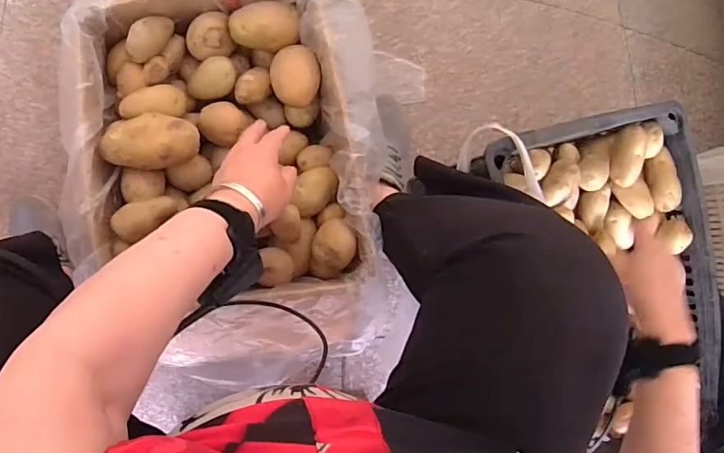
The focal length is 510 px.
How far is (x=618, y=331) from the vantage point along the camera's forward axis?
34.8 cm

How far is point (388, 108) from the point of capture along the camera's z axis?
0.77 meters

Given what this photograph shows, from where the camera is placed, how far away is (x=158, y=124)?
545 millimetres

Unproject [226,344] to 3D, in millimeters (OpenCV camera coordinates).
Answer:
(-167, 147, 604)

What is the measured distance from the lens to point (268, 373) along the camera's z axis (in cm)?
63.8

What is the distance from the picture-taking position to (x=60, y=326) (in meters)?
0.26

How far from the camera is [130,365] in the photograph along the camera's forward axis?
0.29m

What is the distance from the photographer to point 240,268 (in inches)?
17.94

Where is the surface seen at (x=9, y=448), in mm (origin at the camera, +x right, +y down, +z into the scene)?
(-165, 107, 182)

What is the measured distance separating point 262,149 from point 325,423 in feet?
1.02

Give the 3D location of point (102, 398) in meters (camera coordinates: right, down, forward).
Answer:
(-0.151, 0.102, 0.260)

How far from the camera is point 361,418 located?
277 millimetres

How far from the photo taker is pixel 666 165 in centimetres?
61.8
